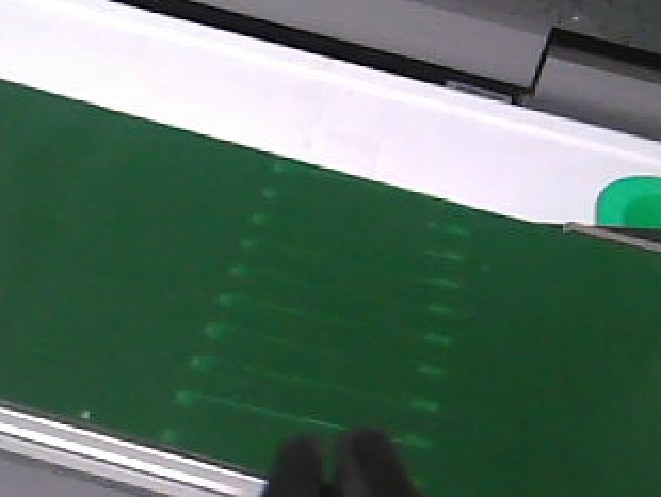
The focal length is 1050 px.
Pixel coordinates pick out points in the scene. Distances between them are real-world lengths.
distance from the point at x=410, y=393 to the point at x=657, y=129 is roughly 0.320 m
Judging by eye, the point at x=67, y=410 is 0.313 m from the camera.
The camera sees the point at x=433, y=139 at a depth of 0.555 m.
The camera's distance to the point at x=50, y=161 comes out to 0.390 m.
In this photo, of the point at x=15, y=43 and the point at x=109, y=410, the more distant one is the point at x=15, y=43.
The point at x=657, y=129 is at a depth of 0.593 m.
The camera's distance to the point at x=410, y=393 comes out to 0.339 m.
